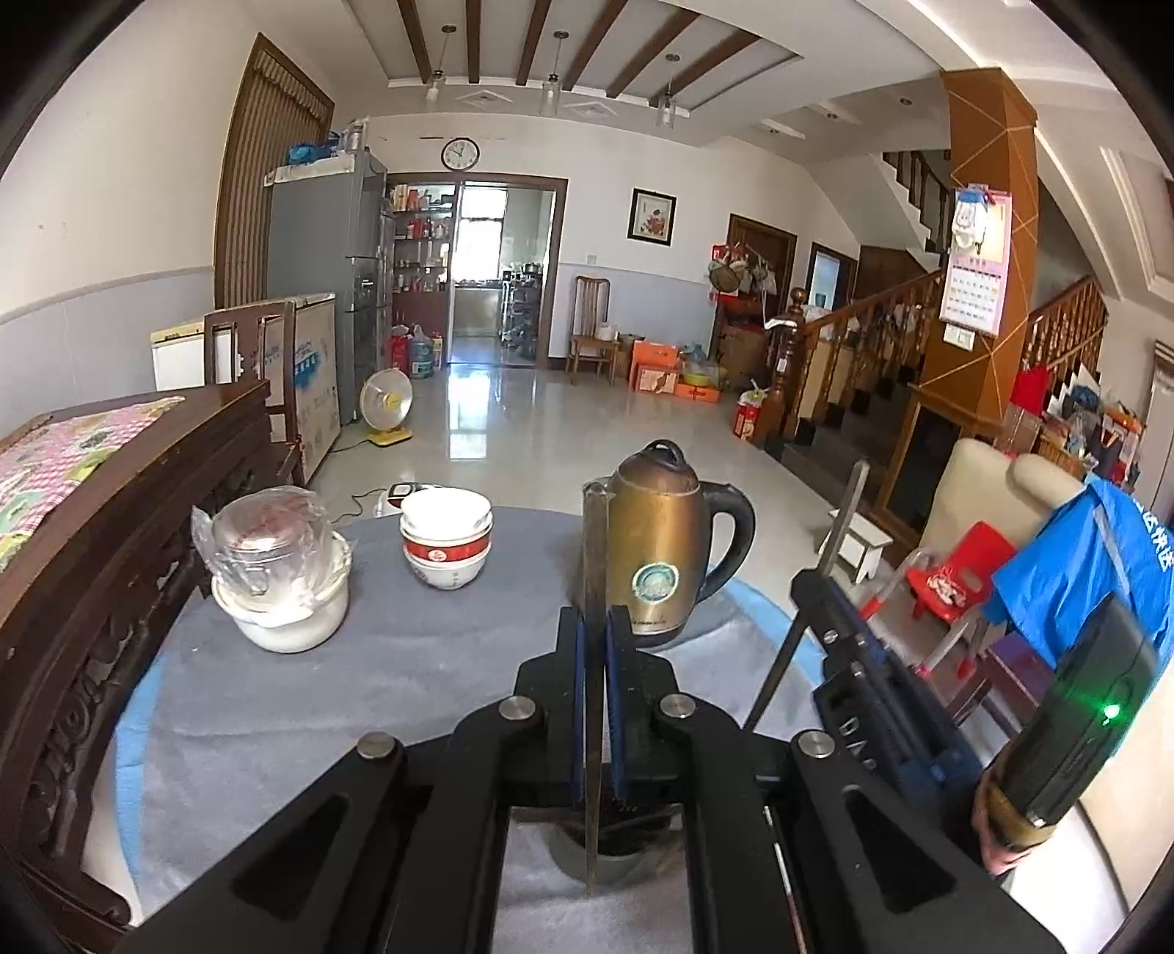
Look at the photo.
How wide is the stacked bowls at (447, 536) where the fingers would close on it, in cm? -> About 11.3 cm, judging by the image.
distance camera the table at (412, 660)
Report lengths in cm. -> Roughly 46.1 cm.
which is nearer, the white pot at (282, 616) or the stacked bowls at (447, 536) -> I'd say the white pot.
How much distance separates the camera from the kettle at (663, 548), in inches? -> Close to 18.8 in.
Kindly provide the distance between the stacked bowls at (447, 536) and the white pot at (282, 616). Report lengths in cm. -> I'd say 21.8 cm.
